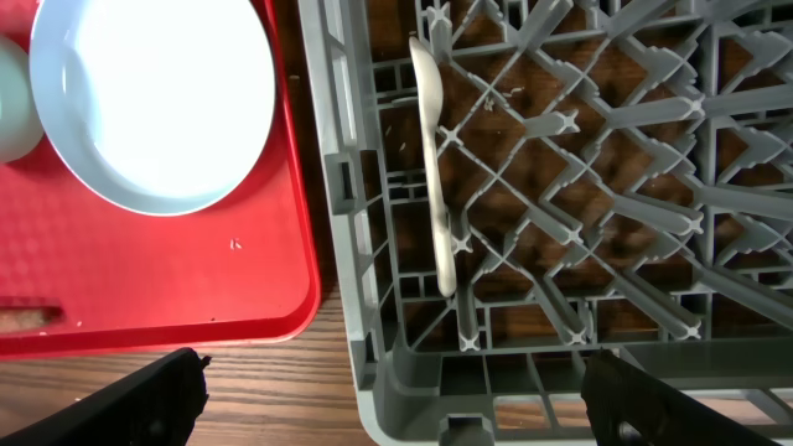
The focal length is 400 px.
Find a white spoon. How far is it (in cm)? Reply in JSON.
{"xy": [428, 76], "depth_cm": 21.4}
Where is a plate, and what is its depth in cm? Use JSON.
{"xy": [153, 74], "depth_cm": 29.3}
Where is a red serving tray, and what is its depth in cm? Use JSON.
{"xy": [150, 284], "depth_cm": 32.8}
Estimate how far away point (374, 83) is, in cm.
25.8
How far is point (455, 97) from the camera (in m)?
0.262
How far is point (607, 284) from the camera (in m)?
0.269
